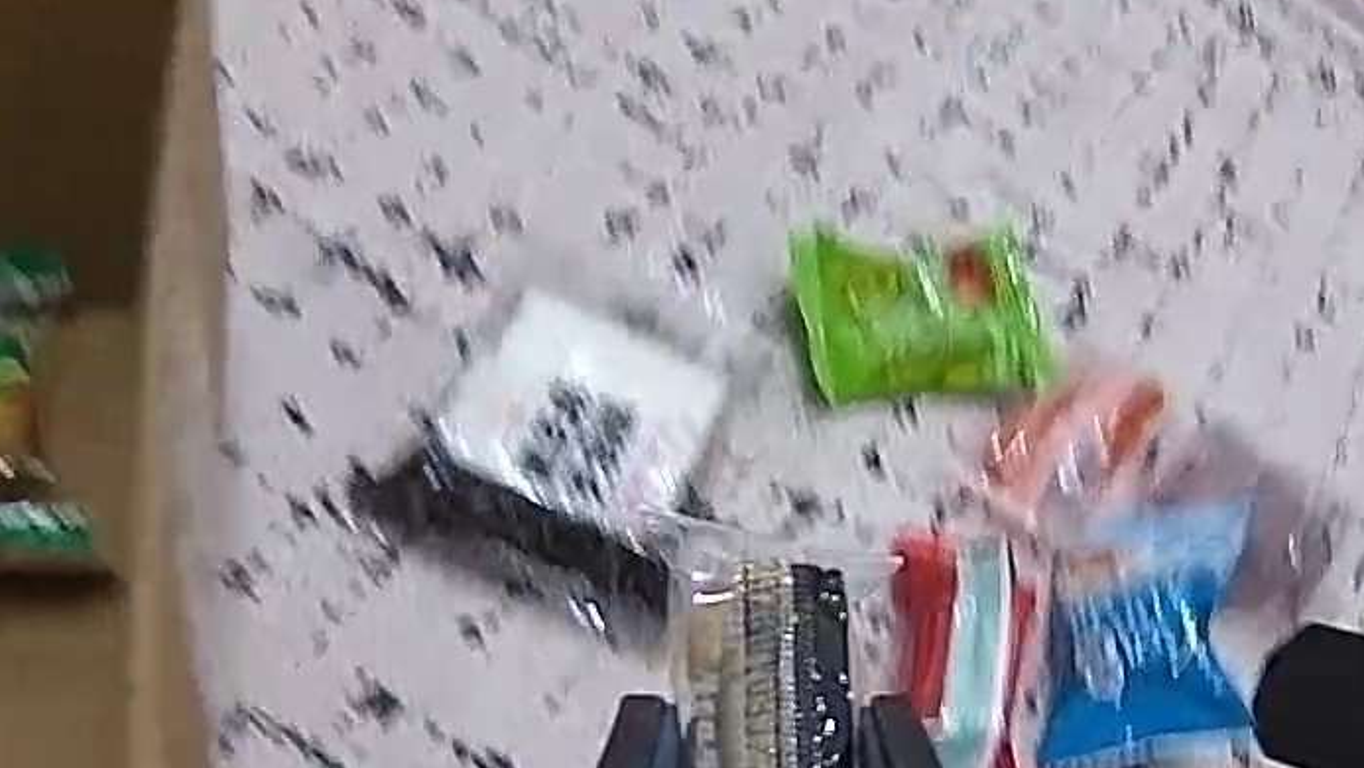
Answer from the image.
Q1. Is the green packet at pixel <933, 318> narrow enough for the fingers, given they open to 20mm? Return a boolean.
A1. False

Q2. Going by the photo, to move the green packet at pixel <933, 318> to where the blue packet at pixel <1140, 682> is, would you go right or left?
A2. Right

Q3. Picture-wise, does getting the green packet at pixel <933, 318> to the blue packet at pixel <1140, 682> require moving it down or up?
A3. Down

